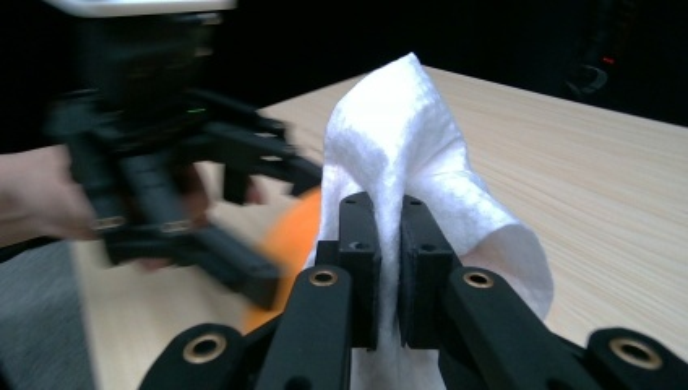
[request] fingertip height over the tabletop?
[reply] approximately 134 mm
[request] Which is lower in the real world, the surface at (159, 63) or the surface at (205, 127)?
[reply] the surface at (205, 127)
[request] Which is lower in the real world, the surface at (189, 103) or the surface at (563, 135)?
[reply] the surface at (563, 135)
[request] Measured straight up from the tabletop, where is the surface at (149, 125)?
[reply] approximately 142 mm
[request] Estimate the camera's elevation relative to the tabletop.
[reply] approximately 205 mm
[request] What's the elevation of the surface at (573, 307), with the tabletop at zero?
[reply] approximately 0 mm
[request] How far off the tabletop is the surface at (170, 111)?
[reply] approximately 142 mm
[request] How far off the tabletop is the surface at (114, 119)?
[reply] approximately 148 mm
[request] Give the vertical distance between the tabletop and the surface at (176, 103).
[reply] approximately 143 mm
